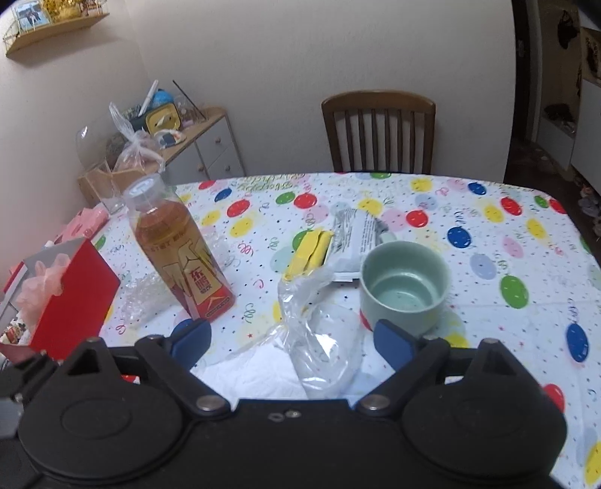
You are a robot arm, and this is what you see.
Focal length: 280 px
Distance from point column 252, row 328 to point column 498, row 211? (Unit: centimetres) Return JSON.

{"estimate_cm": 43.3}

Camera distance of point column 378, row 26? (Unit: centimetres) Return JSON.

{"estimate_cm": 75.2}

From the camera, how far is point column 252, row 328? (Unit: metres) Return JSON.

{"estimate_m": 0.325}

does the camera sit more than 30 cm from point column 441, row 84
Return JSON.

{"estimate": true}

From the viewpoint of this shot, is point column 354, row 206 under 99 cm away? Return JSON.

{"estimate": true}

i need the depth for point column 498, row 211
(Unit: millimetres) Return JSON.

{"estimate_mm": 379}

